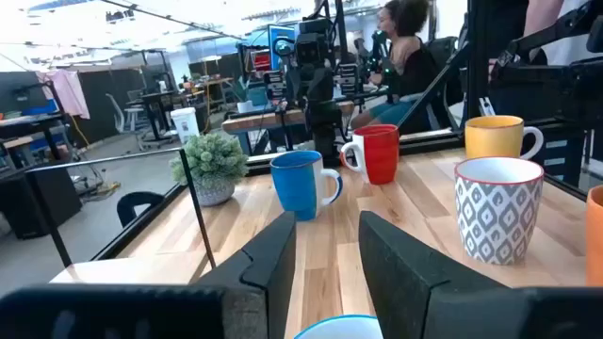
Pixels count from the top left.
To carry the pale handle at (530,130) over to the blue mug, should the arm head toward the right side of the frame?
no
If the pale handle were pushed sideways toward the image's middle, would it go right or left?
left
